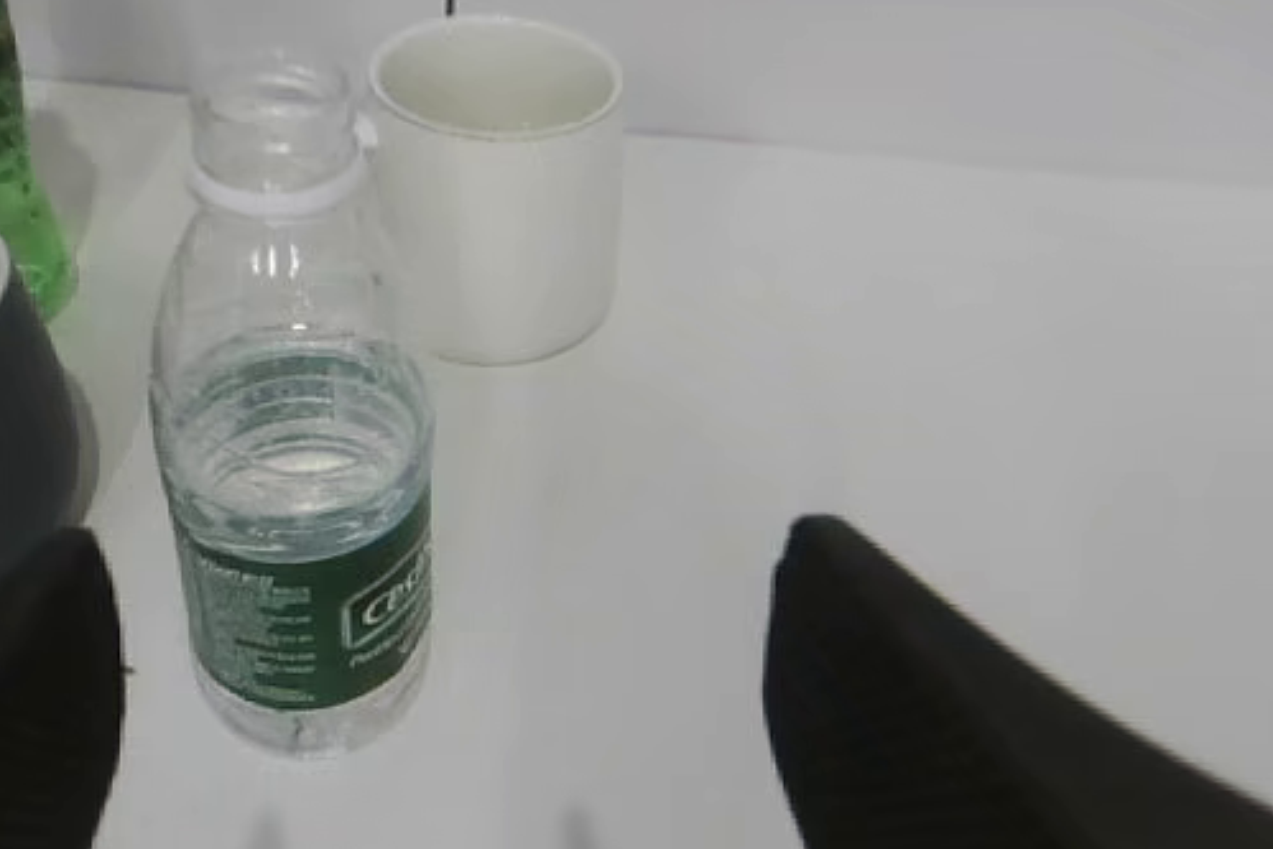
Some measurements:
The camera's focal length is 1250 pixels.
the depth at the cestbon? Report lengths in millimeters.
233 millimetres
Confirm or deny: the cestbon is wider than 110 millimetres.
No
